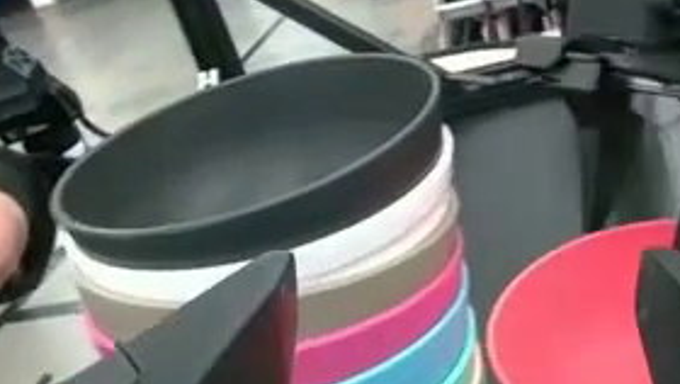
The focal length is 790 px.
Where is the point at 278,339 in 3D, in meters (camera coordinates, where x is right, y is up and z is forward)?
(-0.007, -0.017, 0.095)

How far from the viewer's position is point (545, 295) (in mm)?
375

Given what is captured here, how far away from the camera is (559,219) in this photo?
544 millimetres

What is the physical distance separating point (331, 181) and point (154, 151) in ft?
0.44

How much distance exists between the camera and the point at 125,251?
0.790ft

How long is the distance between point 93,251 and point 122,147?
0.09 meters

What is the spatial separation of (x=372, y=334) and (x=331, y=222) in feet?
0.14

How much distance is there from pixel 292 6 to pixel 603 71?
0.41 m

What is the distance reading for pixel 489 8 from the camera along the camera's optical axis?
2.37 meters

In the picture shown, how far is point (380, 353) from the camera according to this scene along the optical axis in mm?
256

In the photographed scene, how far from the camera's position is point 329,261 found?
0.24 metres

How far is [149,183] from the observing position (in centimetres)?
33.1

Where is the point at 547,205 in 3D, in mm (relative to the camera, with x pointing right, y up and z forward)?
(153, -9, 568)

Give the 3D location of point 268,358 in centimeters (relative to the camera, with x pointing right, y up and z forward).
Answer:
(-0.8, -1.9, 9.1)

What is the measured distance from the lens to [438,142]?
10.46 inches

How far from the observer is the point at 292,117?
0.35 meters
